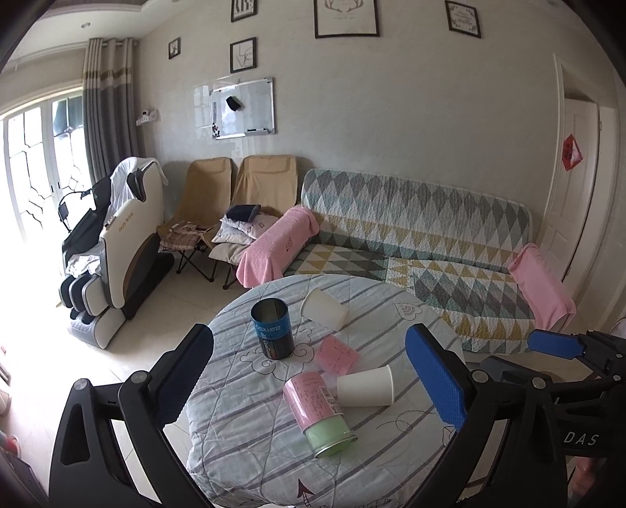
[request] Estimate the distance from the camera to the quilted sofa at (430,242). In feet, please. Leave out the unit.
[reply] 4.3
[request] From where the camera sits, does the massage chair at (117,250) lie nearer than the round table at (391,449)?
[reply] no
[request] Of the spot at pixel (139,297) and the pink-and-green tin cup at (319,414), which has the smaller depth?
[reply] pink-and-green tin cup at (319,414)
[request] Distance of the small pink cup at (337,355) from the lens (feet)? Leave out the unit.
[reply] 1.2
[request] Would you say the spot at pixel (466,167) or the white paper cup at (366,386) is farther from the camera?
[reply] spot at pixel (466,167)
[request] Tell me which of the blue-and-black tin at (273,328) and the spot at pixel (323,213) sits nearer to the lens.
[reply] blue-and-black tin at (273,328)
